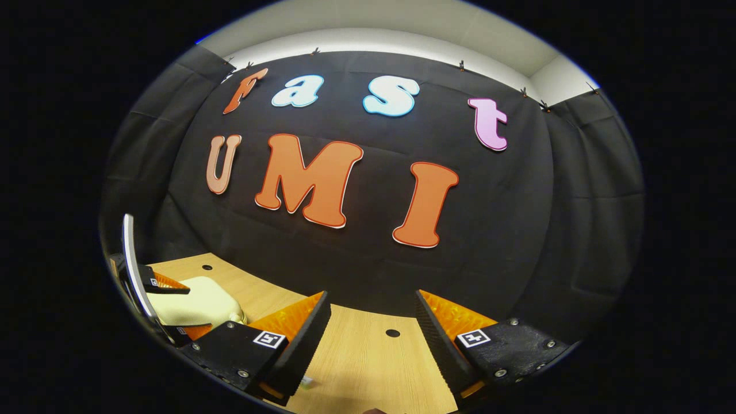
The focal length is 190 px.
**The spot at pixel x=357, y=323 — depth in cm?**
58.1

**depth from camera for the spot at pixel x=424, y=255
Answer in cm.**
55.0

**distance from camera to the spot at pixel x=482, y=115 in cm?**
45.2

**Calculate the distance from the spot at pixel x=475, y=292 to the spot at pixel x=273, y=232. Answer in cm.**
75.0

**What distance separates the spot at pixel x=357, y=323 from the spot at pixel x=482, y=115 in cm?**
92.7

